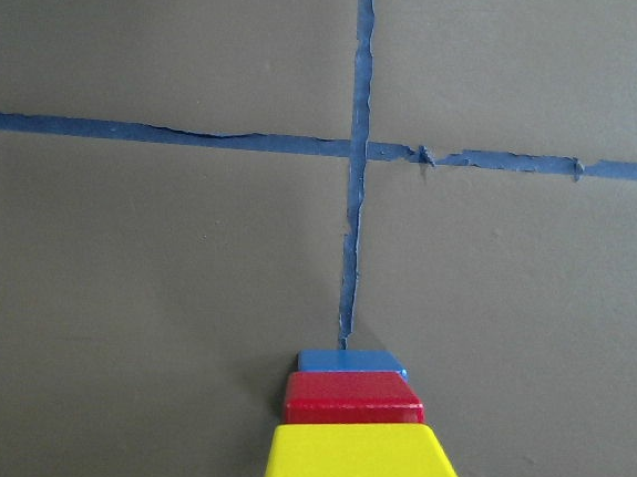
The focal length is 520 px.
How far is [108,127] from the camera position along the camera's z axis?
11.07 inches

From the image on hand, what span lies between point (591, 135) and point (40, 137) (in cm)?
30.6

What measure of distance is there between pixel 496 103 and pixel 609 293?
0.411 ft

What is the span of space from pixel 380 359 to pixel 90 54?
0.226 meters

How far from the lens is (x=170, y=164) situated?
28.2 centimetres

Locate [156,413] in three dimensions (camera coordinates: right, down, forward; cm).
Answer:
(-8.6, 9.4, 27.6)

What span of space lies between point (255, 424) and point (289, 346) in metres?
0.045

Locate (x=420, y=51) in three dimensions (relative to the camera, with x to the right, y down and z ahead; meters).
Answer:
(0.058, -0.106, 0.291)

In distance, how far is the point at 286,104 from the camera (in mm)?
286

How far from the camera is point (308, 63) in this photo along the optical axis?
287 mm

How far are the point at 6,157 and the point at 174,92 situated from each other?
0.097m

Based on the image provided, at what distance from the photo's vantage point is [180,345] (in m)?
0.278

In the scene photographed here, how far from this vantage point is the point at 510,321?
0.940 ft

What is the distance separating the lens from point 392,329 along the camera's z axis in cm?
28.4

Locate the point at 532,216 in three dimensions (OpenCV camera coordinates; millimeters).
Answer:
(120, -12, 290)

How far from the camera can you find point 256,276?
281 millimetres

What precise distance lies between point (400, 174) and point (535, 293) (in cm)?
10.1

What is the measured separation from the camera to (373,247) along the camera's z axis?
28.5 centimetres
